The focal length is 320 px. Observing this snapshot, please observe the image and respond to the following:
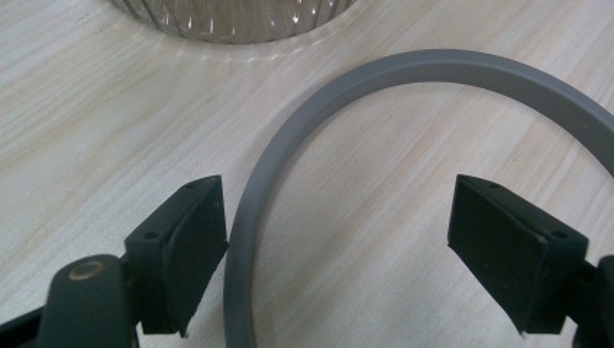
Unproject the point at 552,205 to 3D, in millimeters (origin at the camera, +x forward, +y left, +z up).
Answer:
(152, -119, -15)

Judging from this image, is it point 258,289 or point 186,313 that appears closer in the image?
point 186,313

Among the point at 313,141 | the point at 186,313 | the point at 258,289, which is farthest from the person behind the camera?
the point at 313,141

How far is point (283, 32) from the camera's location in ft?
0.489

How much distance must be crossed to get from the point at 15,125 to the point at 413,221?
6.89 inches

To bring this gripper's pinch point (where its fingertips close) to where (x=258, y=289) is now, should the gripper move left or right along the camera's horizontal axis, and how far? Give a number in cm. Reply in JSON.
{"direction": "left", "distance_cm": 2.9}

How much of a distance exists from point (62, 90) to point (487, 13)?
22.3cm

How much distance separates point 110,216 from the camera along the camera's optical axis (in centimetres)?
12.5

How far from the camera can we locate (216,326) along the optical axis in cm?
12.0

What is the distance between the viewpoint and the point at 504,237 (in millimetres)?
75

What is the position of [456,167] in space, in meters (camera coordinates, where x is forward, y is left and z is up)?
(0.151, -0.072, 0.003)

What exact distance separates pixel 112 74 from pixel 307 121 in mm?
91

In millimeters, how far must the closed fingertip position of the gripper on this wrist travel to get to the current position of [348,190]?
29

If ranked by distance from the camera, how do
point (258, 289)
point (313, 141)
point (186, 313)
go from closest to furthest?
1. point (186, 313)
2. point (258, 289)
3. point (313, 141)

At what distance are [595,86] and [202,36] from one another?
0.699ft

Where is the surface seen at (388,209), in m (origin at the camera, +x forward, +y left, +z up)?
(0.141, -0.036, -0.016)

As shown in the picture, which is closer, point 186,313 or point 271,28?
point 186,313

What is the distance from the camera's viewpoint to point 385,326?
5.00 inches

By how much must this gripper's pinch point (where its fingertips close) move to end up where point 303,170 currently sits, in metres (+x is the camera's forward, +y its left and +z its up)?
(0.027, 0.011, 0.009)

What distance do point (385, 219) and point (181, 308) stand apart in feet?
0.309

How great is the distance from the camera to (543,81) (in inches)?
6.12

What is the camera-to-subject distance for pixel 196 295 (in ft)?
0.255

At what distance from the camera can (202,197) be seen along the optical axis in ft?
0.273

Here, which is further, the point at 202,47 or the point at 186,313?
the point at 202,47

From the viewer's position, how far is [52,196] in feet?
0.409

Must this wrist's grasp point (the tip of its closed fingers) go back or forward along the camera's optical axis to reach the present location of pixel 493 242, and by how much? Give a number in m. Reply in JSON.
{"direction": "back", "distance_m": 0.034}
